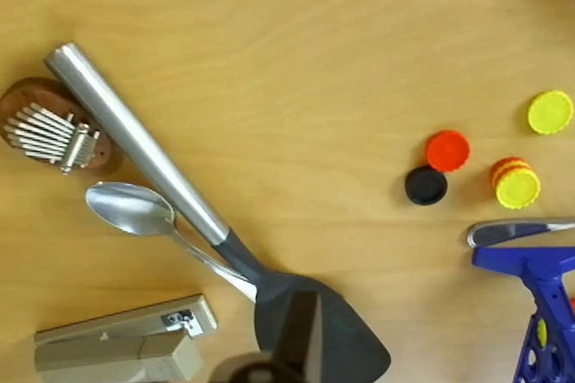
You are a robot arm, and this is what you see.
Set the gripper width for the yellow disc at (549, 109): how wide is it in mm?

33 millimeters

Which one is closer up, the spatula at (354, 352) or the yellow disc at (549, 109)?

the yellow disc

